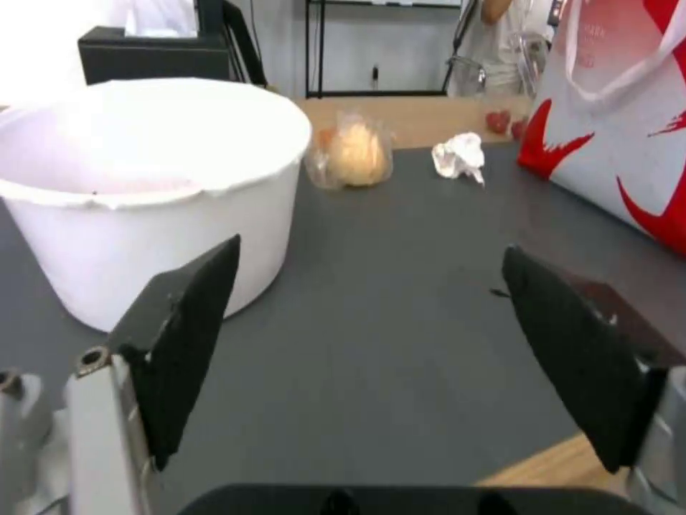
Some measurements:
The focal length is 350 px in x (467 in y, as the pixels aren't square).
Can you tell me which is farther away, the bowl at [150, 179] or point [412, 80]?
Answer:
point [412, 80]
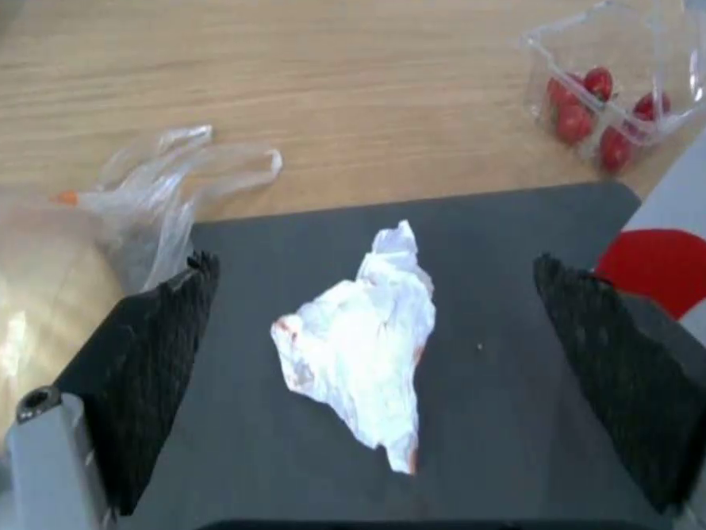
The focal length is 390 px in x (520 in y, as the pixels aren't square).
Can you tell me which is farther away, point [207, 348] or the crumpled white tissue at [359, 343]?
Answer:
point [207, 348]
